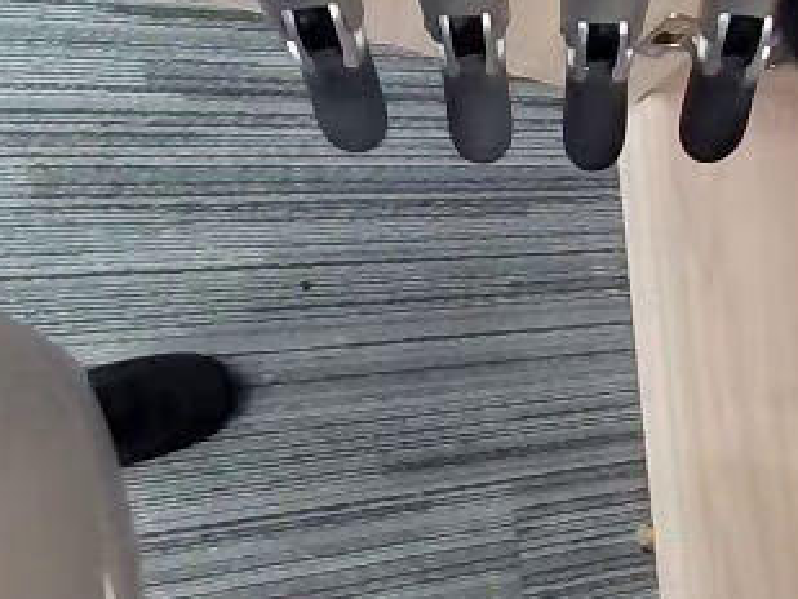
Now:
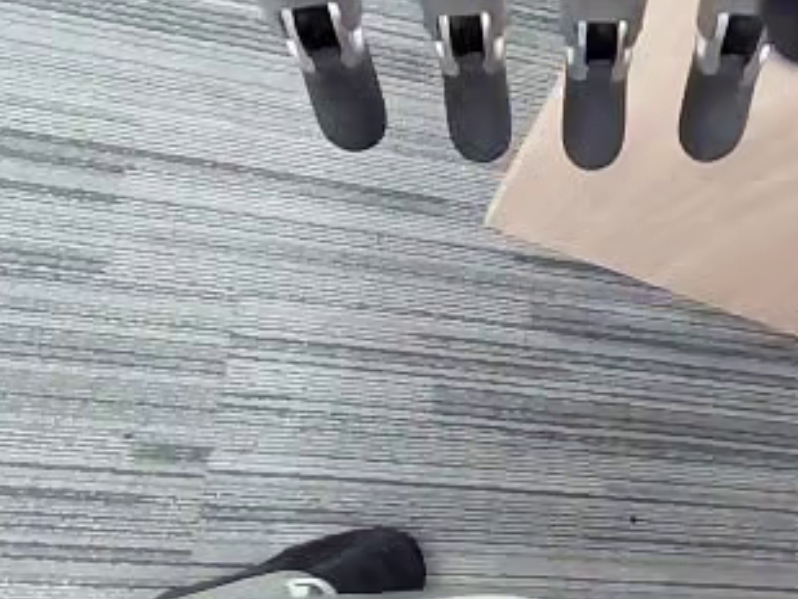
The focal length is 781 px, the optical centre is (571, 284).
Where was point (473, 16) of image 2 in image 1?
on the gripper
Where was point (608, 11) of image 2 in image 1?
on the gripper
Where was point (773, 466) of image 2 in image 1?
[462, 212]
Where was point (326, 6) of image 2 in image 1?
on the gripper
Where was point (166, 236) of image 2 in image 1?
out of view
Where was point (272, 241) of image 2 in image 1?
out of view
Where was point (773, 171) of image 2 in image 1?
out of view
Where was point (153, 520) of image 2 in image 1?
out of view
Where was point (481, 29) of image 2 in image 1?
on the gripper
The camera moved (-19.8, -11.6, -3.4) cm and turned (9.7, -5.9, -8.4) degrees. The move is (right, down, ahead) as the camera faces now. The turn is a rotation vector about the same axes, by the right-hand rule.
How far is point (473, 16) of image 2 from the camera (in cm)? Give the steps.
In image 1: it moves with the camera, so can't triangulate
Depth ≈ 14.6 cm
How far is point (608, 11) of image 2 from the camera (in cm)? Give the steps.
In image 1: it moves with the camera, so can't triangulate
Depth ≈ 13.7 cm
